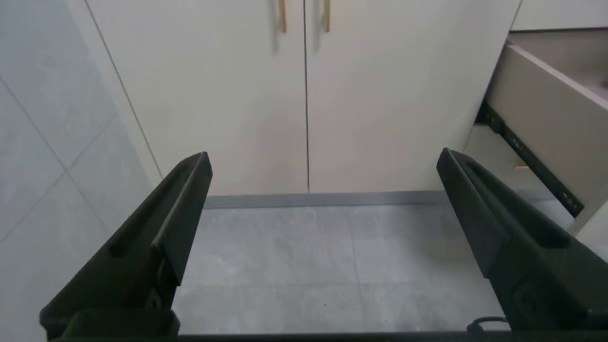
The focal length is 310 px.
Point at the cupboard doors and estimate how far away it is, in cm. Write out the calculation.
Pixel: (284, 95)
Endpoints: (128, 97), (305, 97)
Span in the image = 305 − 128 = 177 px
Actual span ≈ 39.3 cm
Depth = focal length × actual span / span in the image = 310 × 39.3 / 177 = 68.8 cm
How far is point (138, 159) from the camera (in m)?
0.788
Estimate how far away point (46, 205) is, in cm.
48.7
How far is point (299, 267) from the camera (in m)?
0.861
